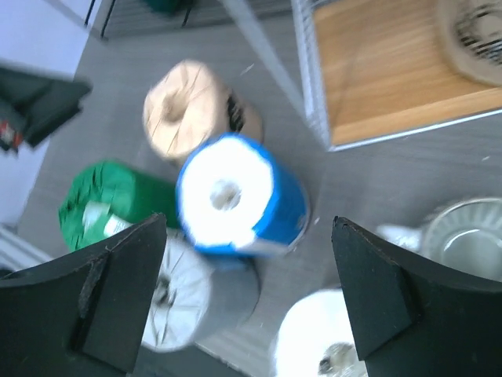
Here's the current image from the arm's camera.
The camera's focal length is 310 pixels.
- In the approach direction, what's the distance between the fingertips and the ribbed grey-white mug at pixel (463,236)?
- 64 mm
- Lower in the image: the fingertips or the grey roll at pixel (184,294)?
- the grey roll at pixel (184,294)
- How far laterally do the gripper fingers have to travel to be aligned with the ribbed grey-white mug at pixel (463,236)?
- 196 mm to the right
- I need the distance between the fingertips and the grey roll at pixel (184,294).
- 152 mm
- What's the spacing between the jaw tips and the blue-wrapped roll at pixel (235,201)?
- 131 mm
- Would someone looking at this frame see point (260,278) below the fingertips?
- yes
